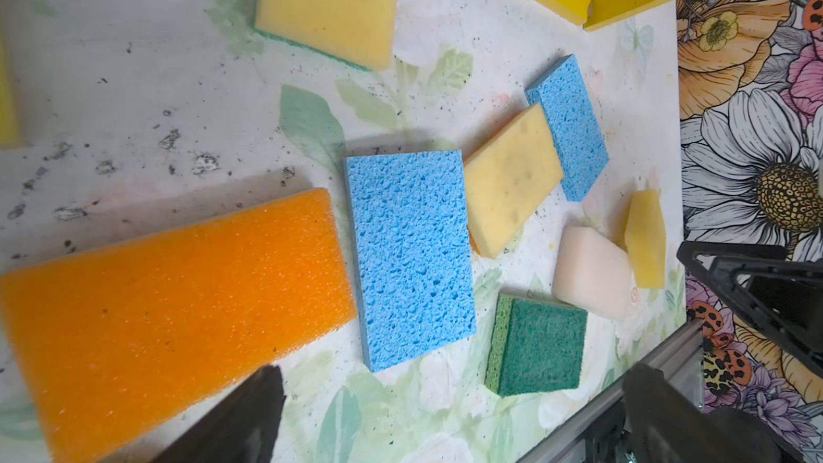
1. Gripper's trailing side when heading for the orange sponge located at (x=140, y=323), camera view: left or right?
Right.
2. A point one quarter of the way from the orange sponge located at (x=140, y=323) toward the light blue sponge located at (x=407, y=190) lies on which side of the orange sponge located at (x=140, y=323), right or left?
Right.
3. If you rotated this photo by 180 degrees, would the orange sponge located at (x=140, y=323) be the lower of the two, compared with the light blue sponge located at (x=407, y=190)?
No.
